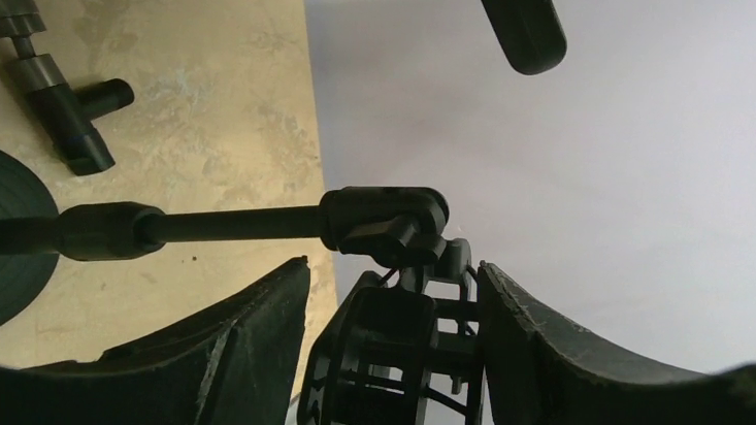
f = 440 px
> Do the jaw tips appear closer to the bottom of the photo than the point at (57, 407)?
No.
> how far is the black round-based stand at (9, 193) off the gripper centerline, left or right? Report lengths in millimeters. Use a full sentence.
To line the gripper up with the black round-based stand at (9, 193), it needs to move 221 millimeters left.
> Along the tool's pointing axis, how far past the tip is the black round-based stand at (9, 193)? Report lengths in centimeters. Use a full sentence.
The axial distance from the jaws to the black round-based stand at (9, 193) is 8.6 centimeters.
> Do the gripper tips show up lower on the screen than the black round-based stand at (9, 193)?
Yes.
